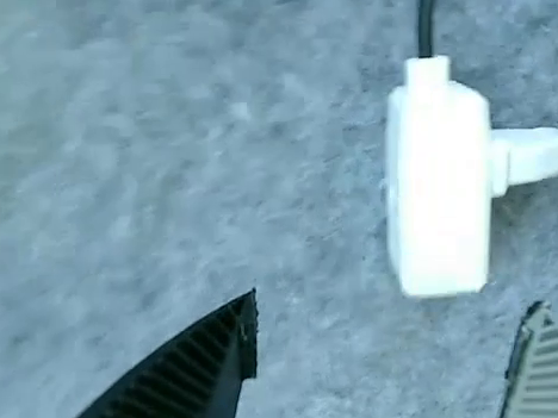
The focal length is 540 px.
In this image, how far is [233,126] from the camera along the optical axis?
14.4cm

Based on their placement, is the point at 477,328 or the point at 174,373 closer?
the point at 174,373

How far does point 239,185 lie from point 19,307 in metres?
0.080

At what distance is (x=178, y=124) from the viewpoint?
144mm

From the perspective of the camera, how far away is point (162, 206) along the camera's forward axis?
6.04 inches

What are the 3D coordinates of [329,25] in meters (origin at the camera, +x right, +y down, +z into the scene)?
(0.012, -0.045, 0.135)

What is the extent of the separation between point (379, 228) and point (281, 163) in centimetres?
3.5

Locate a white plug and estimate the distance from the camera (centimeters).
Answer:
(553, 151), 12.5 centimeters

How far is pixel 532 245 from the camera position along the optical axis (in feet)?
0.520

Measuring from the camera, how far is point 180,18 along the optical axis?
0.134 meters

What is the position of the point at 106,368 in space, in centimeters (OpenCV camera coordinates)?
(-5.7, 5.3, 17.8)

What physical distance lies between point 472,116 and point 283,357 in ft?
0.327

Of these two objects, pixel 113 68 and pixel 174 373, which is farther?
pixel 113 68

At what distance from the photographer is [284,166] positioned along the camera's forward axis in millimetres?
149

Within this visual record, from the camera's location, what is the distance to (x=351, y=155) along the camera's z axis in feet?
0.483

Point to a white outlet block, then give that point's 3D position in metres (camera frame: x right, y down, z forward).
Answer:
[436,195], at (0.036, -0.003, 0.122)

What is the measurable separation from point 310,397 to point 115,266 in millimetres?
80

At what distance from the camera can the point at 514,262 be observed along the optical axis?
0.161 metres

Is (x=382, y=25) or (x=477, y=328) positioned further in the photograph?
(x=477, y=328)
